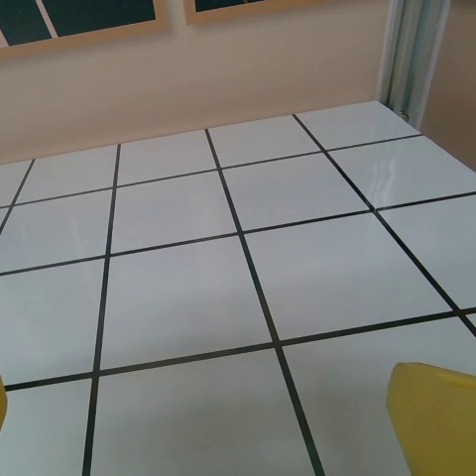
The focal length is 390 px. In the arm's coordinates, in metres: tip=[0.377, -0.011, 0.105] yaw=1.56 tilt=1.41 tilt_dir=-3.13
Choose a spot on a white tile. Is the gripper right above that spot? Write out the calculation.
White tile: pixel (214, 416)
Spot straight below the gripper: below the picture
Error right in the picture ≈ -0.003 m
Error up in the picture ≈ 0.046 m
Picture right, in the arm's axes = (cos(yaw), sin(yaw)) = (cos(1.56), sin(1.56)) = (0.011, 1.000)
Picture up, in the arm's axes = (-sin(yaw), cos(yaw)) = (-1.000, 0.011)
Move = error right × picture right + error up × picture up = -0.003 × (0.011, 1.000) + 0.046 × (-1.000, 0.011) = (-0.046, -0.002) m
Target = tip + move = (0.377, -0.011) + (-0.046, -0.002) = (0.331, -0.013) m
Distance to move = √((-0.046)² + (-0.002)²) = 0.046 m
Lined up (within 0.02 m)? 0.046 ≥ 0.02, so no
